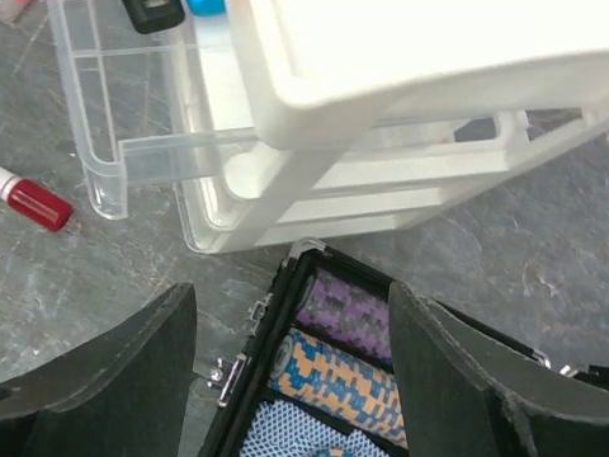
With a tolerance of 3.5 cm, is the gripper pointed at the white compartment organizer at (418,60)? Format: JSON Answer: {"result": false}
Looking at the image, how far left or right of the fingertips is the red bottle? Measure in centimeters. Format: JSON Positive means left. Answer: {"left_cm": 16.9}
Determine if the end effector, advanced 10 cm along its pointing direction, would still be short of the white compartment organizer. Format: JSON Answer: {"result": false}
